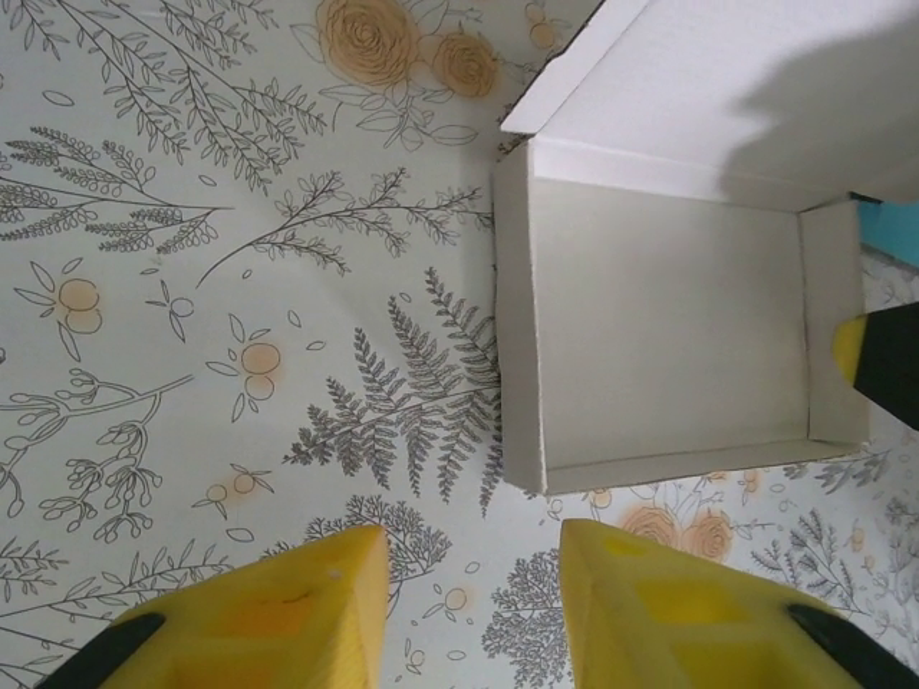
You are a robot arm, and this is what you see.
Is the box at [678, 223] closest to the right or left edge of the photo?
right
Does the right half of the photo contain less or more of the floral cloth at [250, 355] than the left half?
less
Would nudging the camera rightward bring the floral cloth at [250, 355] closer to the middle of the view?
no
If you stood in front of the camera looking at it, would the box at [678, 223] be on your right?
no
